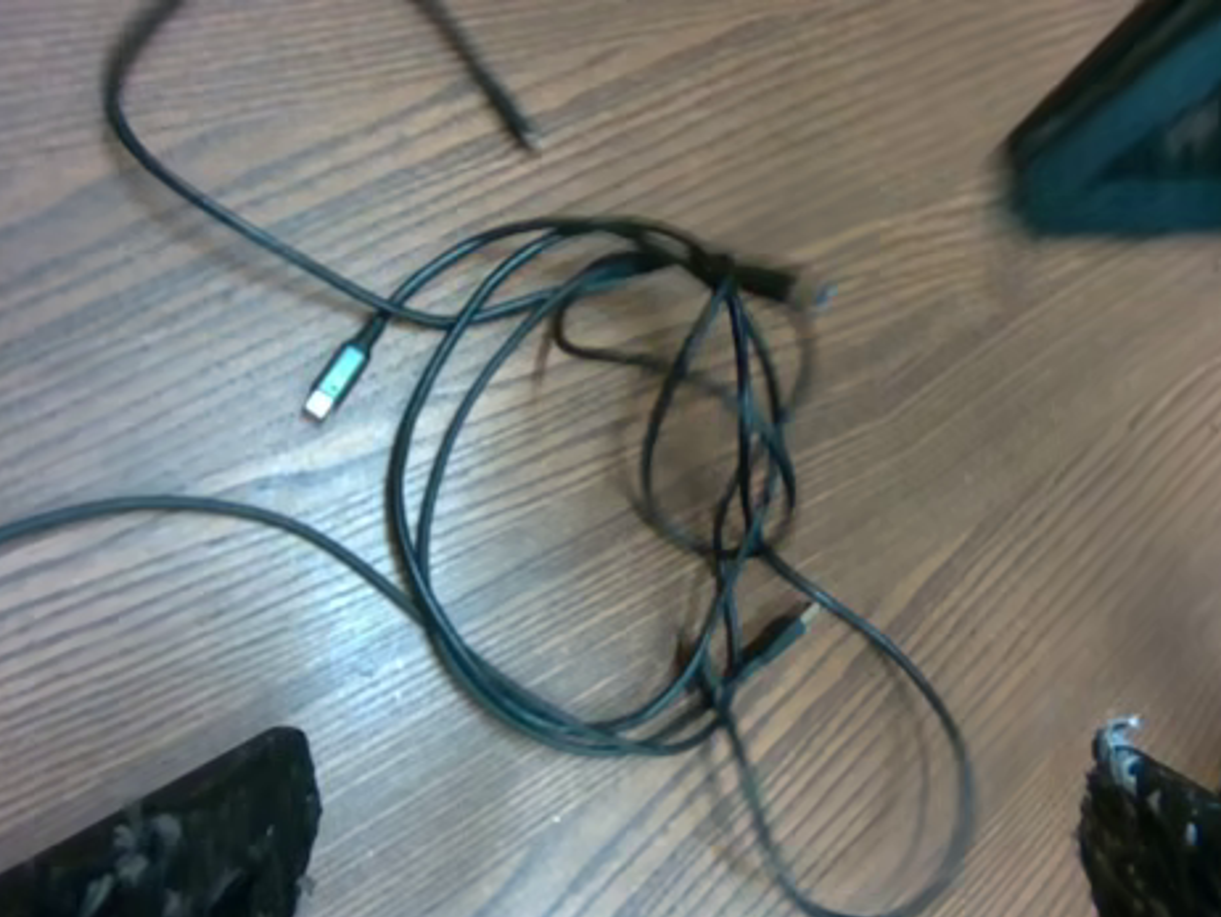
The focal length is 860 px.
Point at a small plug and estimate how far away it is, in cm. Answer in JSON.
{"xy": [344, 368], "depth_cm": 30.9}
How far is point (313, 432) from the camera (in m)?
0.303
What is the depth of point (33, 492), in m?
0.262
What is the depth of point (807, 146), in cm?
44.0
